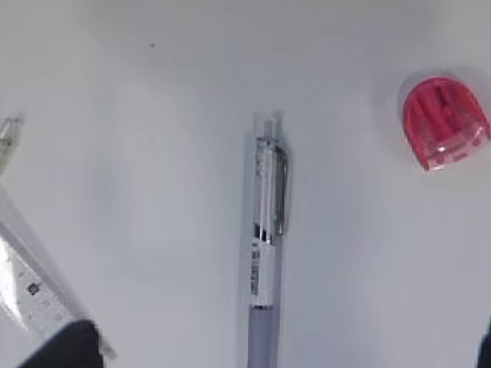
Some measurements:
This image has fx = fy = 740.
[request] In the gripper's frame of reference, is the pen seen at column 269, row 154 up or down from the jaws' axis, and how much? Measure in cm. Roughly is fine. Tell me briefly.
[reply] Shift 7 cm down.
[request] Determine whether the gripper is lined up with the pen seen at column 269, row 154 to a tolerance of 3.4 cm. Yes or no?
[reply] No
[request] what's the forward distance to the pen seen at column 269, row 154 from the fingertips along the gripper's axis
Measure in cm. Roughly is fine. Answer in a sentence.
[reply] Along the tool axis, the pen seen at column 269, row 154 sits beyond the tool tip by 24 cm.
